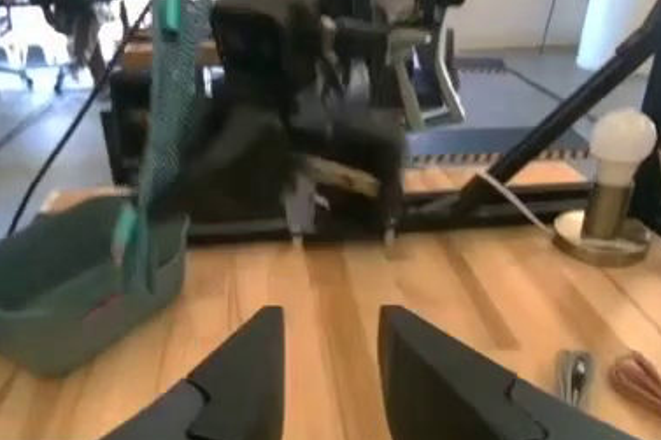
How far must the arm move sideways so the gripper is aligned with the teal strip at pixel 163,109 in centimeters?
Maybe 6.7 cm left.

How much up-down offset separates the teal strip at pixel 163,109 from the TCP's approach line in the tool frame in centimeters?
Moving 2.0 cm up aligns it.

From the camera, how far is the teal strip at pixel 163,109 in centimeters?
About 27.0 cm.

